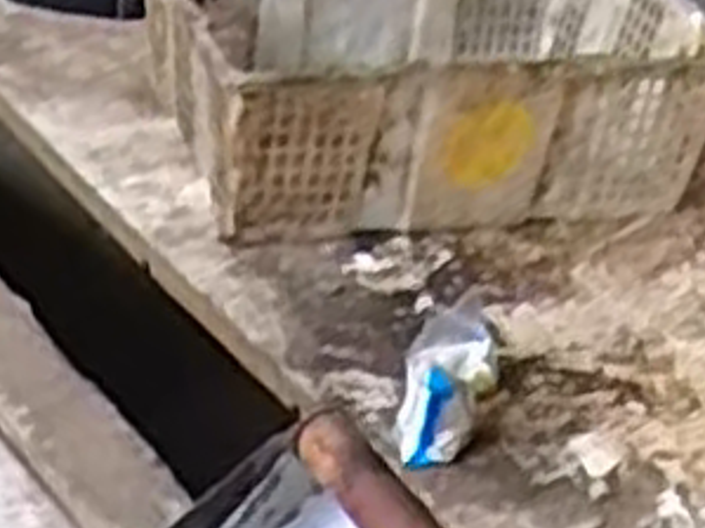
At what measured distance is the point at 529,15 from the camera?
160.9 centimetres

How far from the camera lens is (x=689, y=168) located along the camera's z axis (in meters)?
1.410

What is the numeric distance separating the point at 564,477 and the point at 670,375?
16.9 cm

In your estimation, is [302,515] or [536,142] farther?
[536,142]

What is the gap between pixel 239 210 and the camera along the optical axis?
1253 mm

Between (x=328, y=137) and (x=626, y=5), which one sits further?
(x=626, y=5)

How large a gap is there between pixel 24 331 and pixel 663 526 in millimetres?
485

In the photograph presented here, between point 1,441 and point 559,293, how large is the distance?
461 millimetres

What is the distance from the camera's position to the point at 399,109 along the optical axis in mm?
1238

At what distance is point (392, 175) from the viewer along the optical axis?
1.278 meters

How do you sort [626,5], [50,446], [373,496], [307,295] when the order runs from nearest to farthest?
[373,496]
[50,446]
[307,295]
[626,5]

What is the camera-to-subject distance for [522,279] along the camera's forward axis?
127.6 cm

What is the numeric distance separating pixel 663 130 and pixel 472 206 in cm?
18.4

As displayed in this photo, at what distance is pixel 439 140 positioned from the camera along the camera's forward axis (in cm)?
127.3

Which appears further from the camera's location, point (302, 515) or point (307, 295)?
point (307, 295)

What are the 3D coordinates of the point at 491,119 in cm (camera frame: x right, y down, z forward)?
(11.4, -11.9, 127.9)

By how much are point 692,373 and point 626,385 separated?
0.059m

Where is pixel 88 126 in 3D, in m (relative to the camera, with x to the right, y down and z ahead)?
(-0.245, -0.128, 1.439)

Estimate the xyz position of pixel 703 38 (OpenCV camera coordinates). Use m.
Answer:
(0.312, -0.200, 1.381)

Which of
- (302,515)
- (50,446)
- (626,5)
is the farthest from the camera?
(626,5)

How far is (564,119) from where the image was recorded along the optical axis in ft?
4.271

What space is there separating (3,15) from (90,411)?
597 millimetres

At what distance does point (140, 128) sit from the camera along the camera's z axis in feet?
4.654
